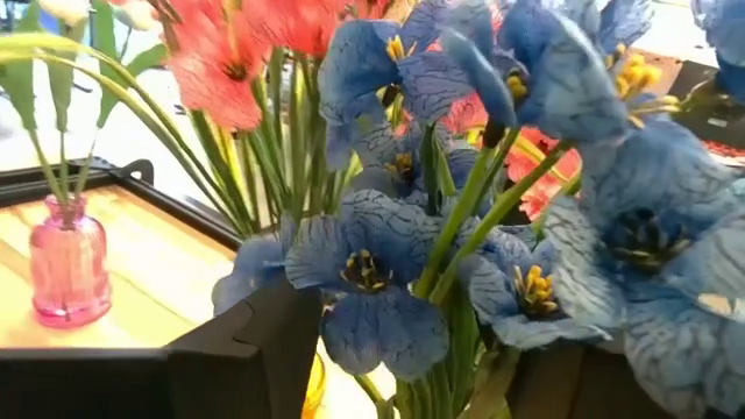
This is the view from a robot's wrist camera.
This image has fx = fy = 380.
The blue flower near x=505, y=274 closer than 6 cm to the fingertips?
yes
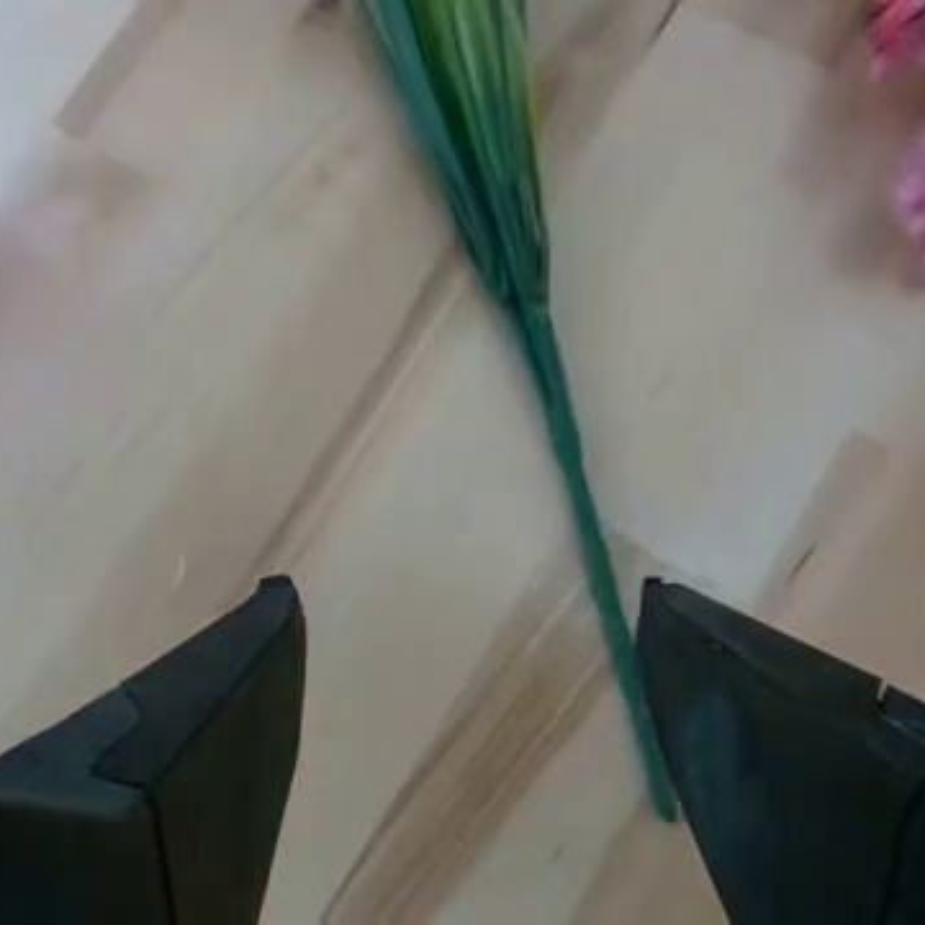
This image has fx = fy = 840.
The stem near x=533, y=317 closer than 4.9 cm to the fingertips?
no
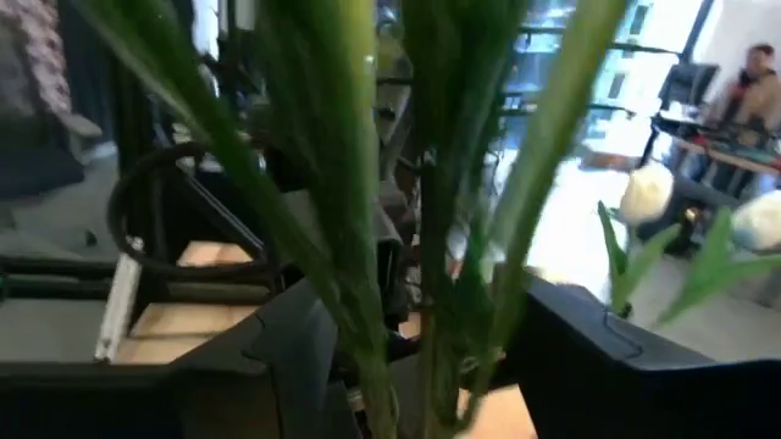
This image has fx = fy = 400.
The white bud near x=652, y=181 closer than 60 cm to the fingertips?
yes
